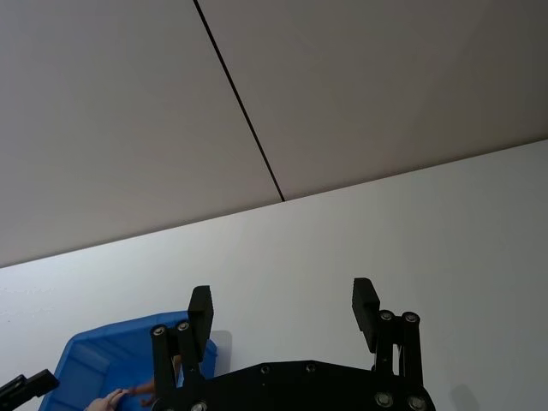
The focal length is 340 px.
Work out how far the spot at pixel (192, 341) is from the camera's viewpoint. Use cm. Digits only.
13.8

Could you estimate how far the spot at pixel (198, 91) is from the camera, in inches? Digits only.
17.7

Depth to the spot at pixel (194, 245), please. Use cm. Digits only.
57.5

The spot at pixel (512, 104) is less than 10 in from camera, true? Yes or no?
No

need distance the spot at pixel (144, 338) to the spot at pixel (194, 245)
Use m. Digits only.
0.192

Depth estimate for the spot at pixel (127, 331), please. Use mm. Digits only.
400

